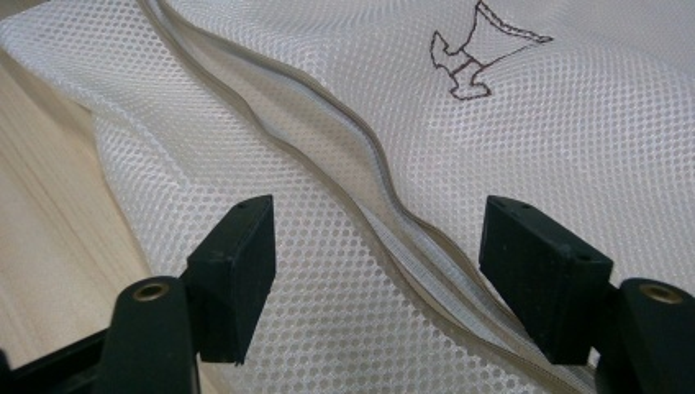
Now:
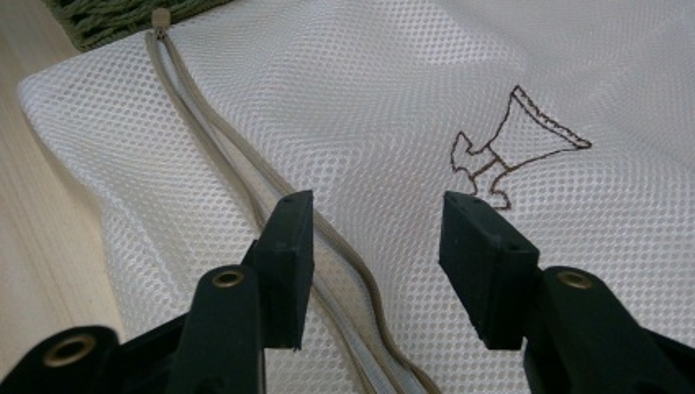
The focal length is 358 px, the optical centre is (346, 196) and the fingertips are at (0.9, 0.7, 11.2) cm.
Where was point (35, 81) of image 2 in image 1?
[13, 21]
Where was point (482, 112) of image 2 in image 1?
[453, 18]
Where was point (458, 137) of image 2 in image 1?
[434, 35]
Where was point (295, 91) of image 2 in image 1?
[273, 3]
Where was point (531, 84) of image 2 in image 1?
[492, 1]
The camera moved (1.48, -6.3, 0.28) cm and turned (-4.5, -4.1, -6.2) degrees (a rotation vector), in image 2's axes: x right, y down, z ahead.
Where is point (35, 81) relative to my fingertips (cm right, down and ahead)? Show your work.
Same point in image 1: (13, 21)
Lens distortion: small
Corrected for the turn = (13, 21) rotated by (4.5, 4.1, 6.2) degrees = (66, -37)
Shift in y = -37 - 81 = -118 px
Pixels from centre = -37 - 196 = -233 px
Depth = (focal length * move down - pixels from centre * move ahead) / shift = (358 * (-6.3) - (-233) * 0.28) / (-118) = (-2255.4 - (-65.24)) / (-118) = -2190.16 / (-118) = 18.6 cm
Right of the camera: about -16.4 cm
Down from the camera: about -6.1 cm
Offset = (right, down, depth) - fingertips = (-16.4, -6.1, 18.6) - (0.9, 0.7, 11.2) = (-17.3, -6.8, 7.4) cm
Is that point where the fingertips would close? no
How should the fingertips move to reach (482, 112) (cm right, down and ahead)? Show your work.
Same point in image 1: (453, 18)
Lens distortion: small
Corrected for the turn = (453, 18) rotated by (4.5, 4.1, 6.2) degrees = (509, -9)
Shift in y = -9 - 112 = -121 px
Pixels from centre = -9 - 196 = -205 px
Depth = (focal length * move down - pixels from centre * move ahead) / shift = (358 * (-6.3) - (-205) * 0.28) / (-121) = (-2255.4 - (-57.4)) / (-121) = -2198 / (-121) = 18.2 cm
Right of the camera = (x - centre x) * depth / focal length = (482 - 346) * 18.2 / 358 = 6.9 cm
Down from the camera = (y - centre y) * depth / focal length = (112 - 196) * 18.2 / 358 = -4.3 cm
Offset = (right, down, depth) - fingertips = (6.9, -4.3, 18.2) - (0.9, 0.7, 11.2) = (6.0, -5.0, 7.0) cm
Is that point where the fingertips would close? no
